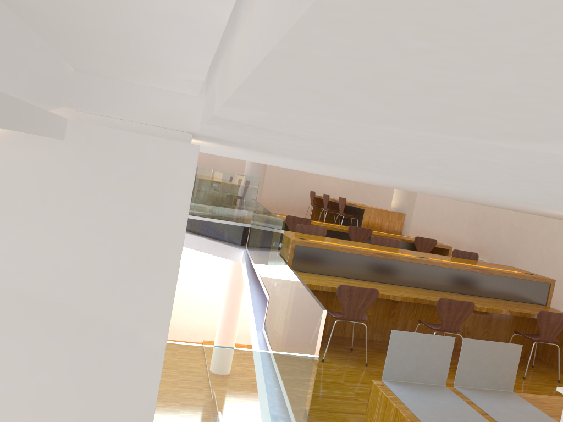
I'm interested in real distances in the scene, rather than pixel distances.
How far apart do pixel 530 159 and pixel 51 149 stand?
3.38ft

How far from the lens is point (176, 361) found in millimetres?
2691

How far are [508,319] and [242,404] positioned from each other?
12.6 feet

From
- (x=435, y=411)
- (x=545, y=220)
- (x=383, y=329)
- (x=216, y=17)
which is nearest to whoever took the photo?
(x=216, y=17)

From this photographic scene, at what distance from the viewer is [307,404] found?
114 inches

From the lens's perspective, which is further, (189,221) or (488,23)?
(189,221)

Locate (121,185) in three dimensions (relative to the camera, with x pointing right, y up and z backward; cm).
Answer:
(-40, 6, -121)

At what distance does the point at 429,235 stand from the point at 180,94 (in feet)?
34.6

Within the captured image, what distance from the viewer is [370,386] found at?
3.86m

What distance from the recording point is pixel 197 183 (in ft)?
25.1

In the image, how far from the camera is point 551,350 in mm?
5391

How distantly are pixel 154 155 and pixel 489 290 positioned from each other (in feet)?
16.7

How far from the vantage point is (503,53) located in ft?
0.79

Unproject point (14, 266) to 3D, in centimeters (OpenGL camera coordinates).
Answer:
(-64, -13, -117)

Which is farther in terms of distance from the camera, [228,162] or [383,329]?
[228,162]

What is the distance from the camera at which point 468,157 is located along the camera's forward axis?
71cm

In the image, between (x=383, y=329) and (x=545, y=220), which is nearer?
(x=383, y=329)

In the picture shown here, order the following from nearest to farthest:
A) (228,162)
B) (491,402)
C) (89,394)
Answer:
(89,394) → (491,402) → (228,162)

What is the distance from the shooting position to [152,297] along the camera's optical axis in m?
1.25

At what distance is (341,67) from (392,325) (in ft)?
16.9

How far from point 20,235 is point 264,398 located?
2016mm

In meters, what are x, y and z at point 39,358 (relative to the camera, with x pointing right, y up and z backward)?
(-0.60, -0.37, -1.21)

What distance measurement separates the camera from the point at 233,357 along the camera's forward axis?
276 cm
